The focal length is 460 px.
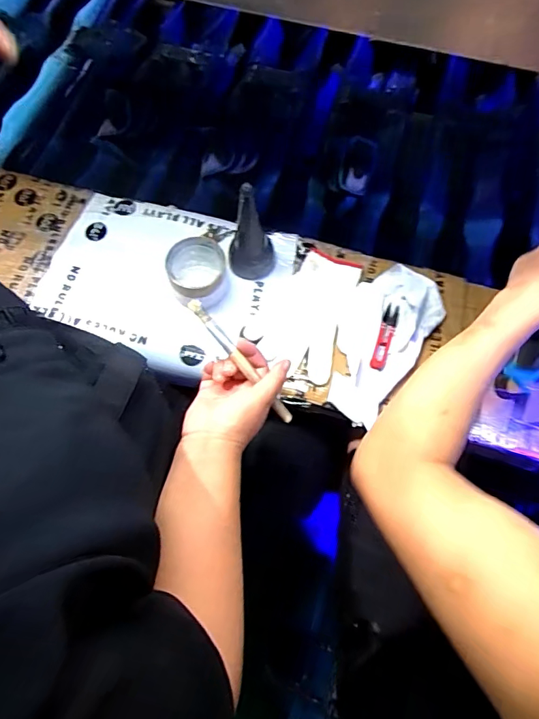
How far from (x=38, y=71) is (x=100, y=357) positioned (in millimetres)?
843

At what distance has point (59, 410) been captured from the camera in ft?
0.99

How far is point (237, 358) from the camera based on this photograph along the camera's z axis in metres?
0.48

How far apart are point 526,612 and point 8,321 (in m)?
0.38

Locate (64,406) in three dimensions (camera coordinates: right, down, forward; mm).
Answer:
(-136, 31, 306)

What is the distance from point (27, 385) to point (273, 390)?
225 millimetres

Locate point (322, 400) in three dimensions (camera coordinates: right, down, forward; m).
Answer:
(0.071, 0.054, 0.614)

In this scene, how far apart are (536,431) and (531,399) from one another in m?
0.04

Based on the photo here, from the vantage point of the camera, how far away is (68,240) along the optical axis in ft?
2.27

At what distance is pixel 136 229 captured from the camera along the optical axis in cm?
70.3

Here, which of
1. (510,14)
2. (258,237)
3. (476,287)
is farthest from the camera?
(476,287)

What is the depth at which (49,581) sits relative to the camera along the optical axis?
0.21 metres

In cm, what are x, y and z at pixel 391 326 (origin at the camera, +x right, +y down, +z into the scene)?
(17.3, -4.7, 65.0)

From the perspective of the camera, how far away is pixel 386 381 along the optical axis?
618mm

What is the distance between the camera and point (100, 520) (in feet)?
0.86

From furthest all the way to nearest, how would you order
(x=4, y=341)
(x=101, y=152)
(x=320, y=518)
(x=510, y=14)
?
(x=320, y=518) → (x=101, y=152) → (x=510, y=14) → (x=4, y=341)

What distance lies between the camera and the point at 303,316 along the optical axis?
650mm

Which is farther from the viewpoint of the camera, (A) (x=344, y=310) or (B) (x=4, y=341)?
(A) (x=344, y=310)

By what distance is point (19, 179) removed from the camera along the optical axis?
2.437ft

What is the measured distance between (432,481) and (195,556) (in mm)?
206

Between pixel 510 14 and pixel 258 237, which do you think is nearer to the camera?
pixel 510 14

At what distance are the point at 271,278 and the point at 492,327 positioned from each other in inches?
12.92

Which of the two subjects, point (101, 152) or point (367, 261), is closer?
point (367, 261)
